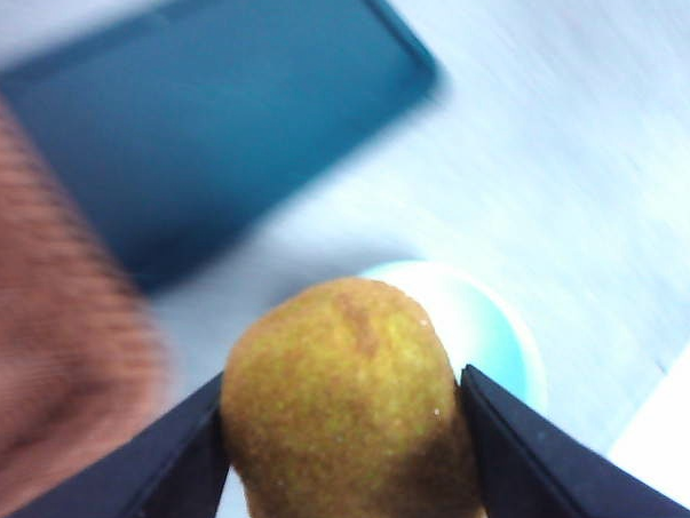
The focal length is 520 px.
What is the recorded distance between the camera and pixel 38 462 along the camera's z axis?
228 millimetres

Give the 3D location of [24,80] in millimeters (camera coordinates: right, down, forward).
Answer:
(-185, -103, 304)

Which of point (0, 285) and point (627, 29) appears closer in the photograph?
point (0, 285)

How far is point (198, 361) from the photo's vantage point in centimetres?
28.5

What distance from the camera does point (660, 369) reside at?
359 millimetres

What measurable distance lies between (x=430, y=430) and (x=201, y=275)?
8.91 inches

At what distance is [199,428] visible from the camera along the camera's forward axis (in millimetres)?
95

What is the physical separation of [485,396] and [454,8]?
1.236 ft

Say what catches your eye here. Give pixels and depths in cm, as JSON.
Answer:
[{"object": "golden oval fruit", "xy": [348, 412], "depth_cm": 9.2}]

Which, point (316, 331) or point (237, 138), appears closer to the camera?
point (316, 331)

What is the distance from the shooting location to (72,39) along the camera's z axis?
0.319m

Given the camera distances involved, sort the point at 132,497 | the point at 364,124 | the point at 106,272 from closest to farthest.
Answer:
1. the point at 132,497
2. the point at 106,272
3. the point at 364,124

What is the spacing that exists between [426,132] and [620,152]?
6.41 inches

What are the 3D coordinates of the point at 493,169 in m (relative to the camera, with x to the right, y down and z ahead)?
(0.106, -0.064, 0.370)

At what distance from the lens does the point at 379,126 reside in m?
0.354

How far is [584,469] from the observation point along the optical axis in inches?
3.06

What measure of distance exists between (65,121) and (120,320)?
14.6 cm

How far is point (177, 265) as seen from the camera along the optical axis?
29.6 centimetres
